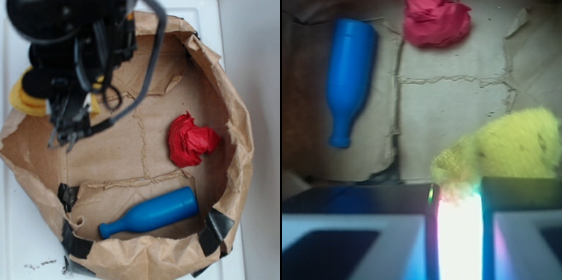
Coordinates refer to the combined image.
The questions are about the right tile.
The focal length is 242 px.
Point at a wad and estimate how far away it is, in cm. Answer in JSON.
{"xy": [433, 9], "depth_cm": 17.5}
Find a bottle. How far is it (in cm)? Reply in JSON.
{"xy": [349, 78], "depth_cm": 20.8}
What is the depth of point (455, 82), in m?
0.22
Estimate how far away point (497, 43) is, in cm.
21.7
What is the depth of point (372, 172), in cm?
21.4
